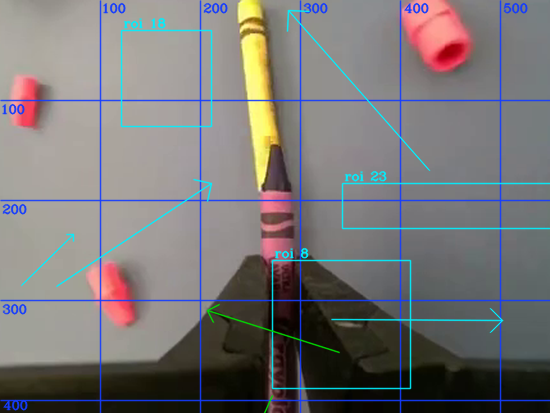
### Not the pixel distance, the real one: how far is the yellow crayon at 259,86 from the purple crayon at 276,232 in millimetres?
The segment joining the yellow crayon at 259,86 and the purple crayon at 276,232 has a length of 58 mm.

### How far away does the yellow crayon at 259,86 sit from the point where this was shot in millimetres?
The range from the camera to the yellow crayon at 259,86 is 141 mm.

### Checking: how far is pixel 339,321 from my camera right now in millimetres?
From the viewpoint of this photo, pixel 339,321 is 72 mm away.

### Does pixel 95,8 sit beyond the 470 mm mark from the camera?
no

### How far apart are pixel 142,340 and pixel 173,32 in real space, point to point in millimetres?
Going straight from pixel 142,340 to pixel 173,32 covers 131 mm.

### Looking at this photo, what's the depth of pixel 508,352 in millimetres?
Pixel 508,352 is at a depth of 107 mm.

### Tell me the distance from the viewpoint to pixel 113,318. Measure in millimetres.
In camera coordinates, pixel 113,318 has a depth of 160 mm.

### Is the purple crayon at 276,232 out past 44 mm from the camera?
yes

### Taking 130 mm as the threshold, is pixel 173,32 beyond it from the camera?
yes

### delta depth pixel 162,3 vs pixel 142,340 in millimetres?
The front-to-back separation from pixel 142,340 back to pixel 162,3 is 27 mm.

